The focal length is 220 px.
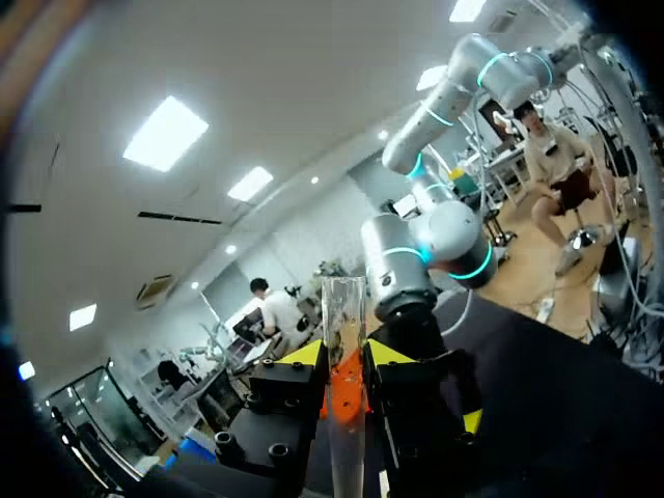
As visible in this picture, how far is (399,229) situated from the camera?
357 mm

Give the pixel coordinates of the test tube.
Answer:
(343, 302)

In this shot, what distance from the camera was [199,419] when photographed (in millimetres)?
2721

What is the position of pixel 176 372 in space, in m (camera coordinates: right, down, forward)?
(-3.413, 2.334, 3.116)

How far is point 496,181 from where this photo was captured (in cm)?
335.7

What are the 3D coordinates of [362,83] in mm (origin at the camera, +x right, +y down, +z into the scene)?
(257, -2307, 2203)

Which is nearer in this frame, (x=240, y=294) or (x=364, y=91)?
(x=364, y=91)

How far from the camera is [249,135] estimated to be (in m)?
1.949

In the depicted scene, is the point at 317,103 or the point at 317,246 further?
the point at 317,246

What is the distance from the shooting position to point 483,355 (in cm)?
35.9

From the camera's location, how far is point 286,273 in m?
5.272

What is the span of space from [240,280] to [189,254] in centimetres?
216.1

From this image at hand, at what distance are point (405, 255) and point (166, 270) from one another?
407.6 cm

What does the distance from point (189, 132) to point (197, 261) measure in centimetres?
319.7

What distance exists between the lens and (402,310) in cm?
27.8

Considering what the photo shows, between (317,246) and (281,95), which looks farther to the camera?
(317,246)

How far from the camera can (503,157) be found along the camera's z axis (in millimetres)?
2316

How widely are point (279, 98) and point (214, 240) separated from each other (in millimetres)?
2870
